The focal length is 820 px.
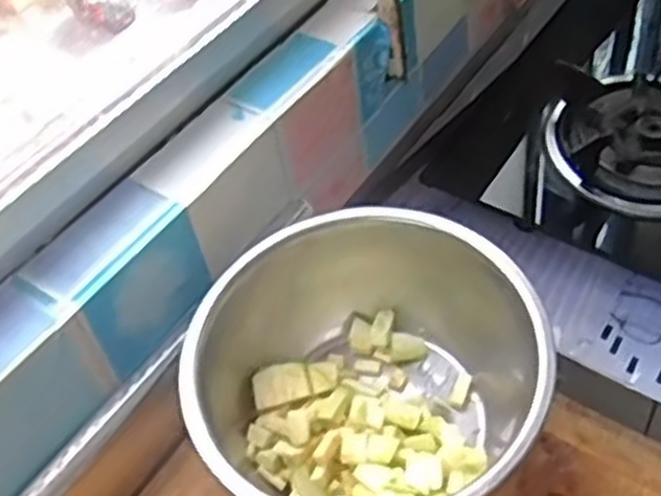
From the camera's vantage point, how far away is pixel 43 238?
1.834 ft

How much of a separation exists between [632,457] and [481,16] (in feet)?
1.548

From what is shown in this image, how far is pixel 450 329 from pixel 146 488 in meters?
0.256

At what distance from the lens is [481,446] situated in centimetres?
59.9

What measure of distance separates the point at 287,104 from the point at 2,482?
0.319 metres

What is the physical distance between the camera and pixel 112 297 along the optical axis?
1.794 ft

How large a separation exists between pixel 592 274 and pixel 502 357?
199mm

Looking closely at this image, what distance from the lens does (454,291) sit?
2.100ft

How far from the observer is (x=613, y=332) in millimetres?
787

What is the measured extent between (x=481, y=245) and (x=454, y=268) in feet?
0.128

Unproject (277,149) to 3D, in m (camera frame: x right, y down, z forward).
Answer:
(-0.040, -0.079, 0.642)

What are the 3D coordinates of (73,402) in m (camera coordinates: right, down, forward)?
(-0.164, 0.097, 0.552)

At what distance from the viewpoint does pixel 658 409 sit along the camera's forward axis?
74.2cm

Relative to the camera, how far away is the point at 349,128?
0.708 meters

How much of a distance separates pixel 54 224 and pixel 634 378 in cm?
52.2

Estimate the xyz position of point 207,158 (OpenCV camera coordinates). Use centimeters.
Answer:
(-8.8, -6.7, 59.9)

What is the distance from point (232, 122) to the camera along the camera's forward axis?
2.028ft

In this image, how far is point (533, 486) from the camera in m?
0.581
